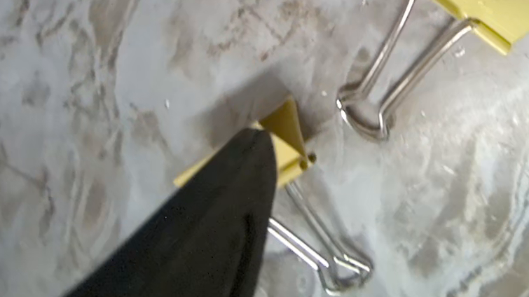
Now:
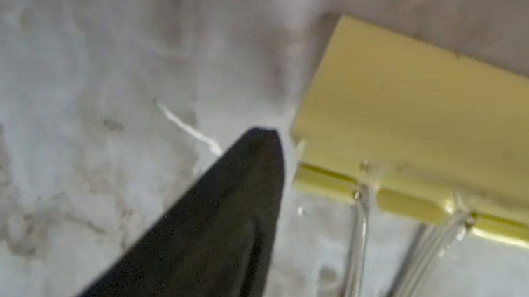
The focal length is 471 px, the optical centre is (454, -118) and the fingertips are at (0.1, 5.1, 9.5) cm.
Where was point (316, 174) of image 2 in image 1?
out of view
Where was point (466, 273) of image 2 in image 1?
[454, 84]
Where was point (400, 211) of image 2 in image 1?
[438, 1]
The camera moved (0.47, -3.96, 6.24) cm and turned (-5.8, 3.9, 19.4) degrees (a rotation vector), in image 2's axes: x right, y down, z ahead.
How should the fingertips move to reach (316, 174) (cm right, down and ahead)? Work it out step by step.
Same point in image 1: out of view, so can't triangulate
Depth by eye: about 9.2 cm
Right of the camera: about -2.7 cm
Down from the camera: about 5.4 cm
Offset = (right, down, depth) - fingertips = (-2.7, 5.4, 9.2) - (0.1, 5.1, 9.5) = (-2.8, 0.3, -0.3) cm
Between the fingers? maybe
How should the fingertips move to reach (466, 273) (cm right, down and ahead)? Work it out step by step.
Same point in image 1: (454, 84)
Lens distortion: small
Without the rotation = (454, 84) rotated by (5.8, -3.9, -19.4) degrees = (480, 25)
Shift in y = 25 - 273 = -248 px
Pixels from centre = 25 - (-118) = 143 px
Depth = (focal length * move down - pixels from centre * move ahead) / shift = (471 * (-3.96) - 143 * 6.24) / (-248) = (-1865.16 - 892.32) / (-248) = -2757.48 / (-248) = 11.1 cm
Right of the camera: about 0.3 cm
Down from the camera: about 8.6 cm
Offset = (right, down, depth) - fingertips = (0.3, 8.6, 11.1) - (0.1, 5.1, 9.5) = (0.2, 3.5, 1.6) cm
Between the fingers? no
